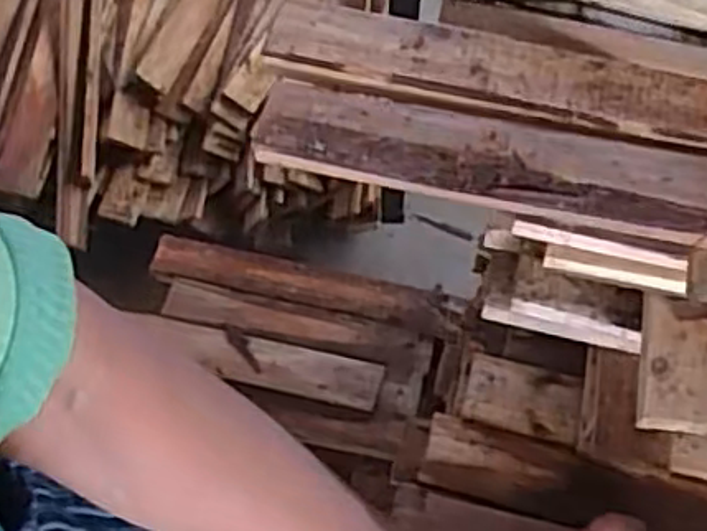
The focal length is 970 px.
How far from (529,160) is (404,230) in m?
1.725

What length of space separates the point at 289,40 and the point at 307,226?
1.698 m

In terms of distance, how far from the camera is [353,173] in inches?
17.92

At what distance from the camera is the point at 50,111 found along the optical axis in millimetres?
1892

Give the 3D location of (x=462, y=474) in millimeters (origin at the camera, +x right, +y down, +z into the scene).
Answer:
(61, 117, 546)

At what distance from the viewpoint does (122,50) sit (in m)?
2.018

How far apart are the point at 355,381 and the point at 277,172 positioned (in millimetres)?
529

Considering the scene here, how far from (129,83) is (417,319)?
2.672 ft

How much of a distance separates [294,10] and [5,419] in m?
0.252

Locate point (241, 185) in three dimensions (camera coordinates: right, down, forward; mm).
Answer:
(-221, -158, 1916)

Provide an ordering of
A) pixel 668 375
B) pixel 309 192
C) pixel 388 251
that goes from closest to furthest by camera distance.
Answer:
pixel 668 375, pixel 309 192, pixel 388 251

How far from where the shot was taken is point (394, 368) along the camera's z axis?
1.490 m

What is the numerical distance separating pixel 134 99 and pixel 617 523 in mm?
1607

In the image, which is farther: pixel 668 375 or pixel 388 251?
pixel 388 251

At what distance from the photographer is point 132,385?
0.395 meters

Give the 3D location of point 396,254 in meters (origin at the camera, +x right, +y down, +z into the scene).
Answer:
(0.097, -0.024, 2.199)

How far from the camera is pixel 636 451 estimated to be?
519mm

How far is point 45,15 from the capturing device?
1.914m

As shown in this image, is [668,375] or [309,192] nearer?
[668,375]

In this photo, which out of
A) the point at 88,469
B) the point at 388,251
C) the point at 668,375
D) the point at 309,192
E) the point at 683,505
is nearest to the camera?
the point at 88,469

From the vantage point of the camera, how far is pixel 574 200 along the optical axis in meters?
0.441

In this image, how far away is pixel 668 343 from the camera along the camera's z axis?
0.482 metres

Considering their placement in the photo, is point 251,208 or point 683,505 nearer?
point 683,505
